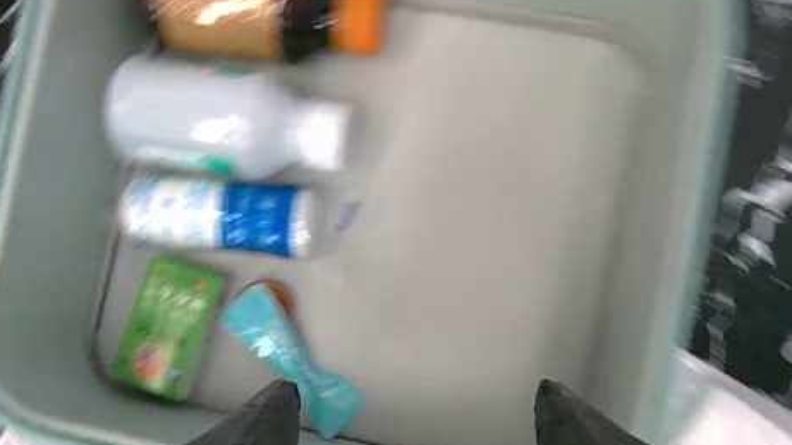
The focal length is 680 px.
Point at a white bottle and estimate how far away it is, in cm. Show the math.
Pixel: (177, 115)
Edge pixels: (105, 102), (346, 139)
Span in pixels = √((346 - 105)² + (139 - 102)²) = 244 px
Physical span ≈ 10.1 cm
Distance from the camera = focal length · physical span / span in pixels = 680 · 10.1 / 244 = 28.1 cm
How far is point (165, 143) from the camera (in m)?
0.283
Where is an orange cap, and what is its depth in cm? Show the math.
Pixel: (358, 4)
Edge pixels: (334, 19), (382, 19)
Span in pixels = 382 - 334 = 48 px
Physical span ≈ 2.0 cm
Distance from the camera = focal length · physical span / span in pixels = 680 · 2.0 / 48 = 28.3 cm
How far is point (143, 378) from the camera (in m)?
0.299
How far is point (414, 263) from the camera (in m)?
0.308
